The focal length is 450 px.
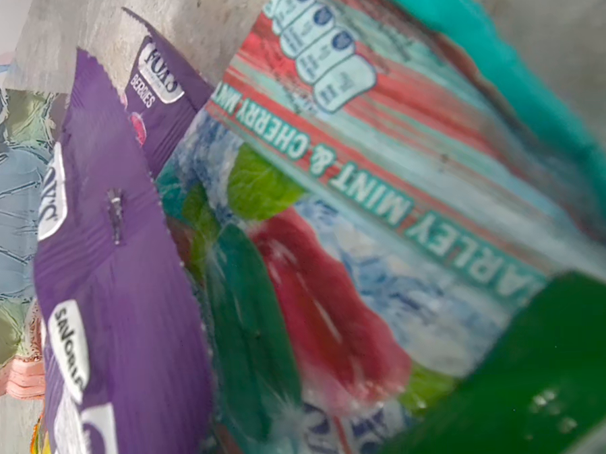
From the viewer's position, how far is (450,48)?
106 millimetres

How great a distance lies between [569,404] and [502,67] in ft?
0.176

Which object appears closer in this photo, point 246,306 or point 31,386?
point 246,306

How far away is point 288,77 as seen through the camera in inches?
4.40

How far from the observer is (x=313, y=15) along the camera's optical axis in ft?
0.369

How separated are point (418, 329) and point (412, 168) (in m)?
0.028

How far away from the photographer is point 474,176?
0.311ft

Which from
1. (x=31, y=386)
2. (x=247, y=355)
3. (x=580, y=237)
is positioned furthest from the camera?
(x=31, y=386)

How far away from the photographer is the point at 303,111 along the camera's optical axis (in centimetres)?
10.9

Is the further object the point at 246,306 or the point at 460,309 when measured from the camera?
the point at 246,306

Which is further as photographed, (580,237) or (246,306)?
(246,306)

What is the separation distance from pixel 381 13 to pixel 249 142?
0.123 feet

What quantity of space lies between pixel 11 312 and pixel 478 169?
0.817 feet

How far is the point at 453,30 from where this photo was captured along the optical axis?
10.5 cm

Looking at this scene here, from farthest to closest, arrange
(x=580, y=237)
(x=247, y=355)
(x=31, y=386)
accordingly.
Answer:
1. (x=31, y=386)
2. (x=247, y=355)
3. (x=580, y=237)

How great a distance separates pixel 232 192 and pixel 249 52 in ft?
0.116

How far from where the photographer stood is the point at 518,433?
87 mm

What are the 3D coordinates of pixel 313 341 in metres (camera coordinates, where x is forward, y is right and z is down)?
(0.103, 0.001, 0.023)

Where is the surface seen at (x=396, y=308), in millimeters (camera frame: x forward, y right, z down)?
(97, 16, 15)

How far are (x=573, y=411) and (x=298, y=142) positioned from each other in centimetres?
6.3

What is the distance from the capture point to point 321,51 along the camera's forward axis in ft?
0.359

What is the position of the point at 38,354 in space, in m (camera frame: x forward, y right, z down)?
(0.257, -0.167, 0.079)

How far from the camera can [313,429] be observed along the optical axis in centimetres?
10.6
